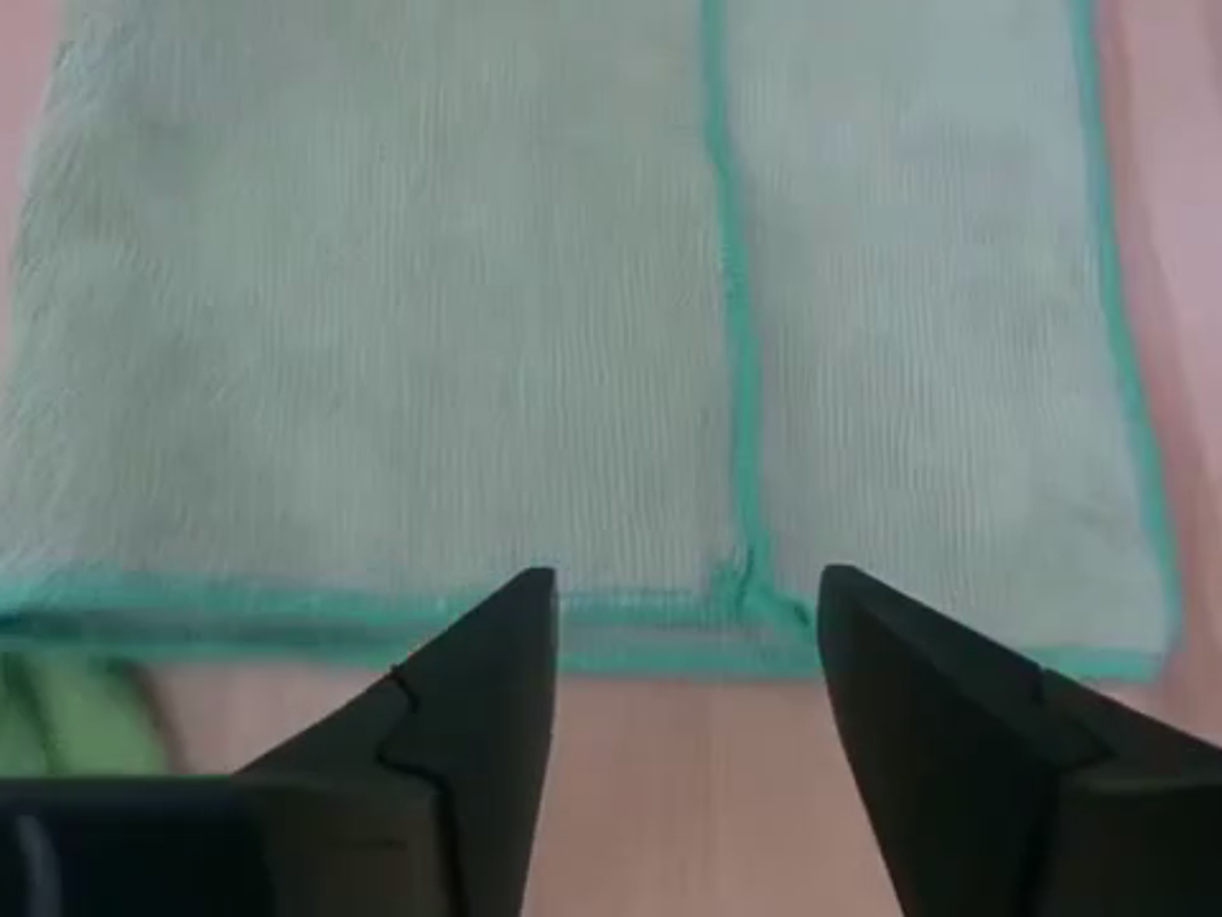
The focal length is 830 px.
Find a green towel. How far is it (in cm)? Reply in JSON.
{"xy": [596, 289], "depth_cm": 18.3}
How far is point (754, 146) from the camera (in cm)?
19.6
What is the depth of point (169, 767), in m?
0.15
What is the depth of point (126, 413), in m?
0.17
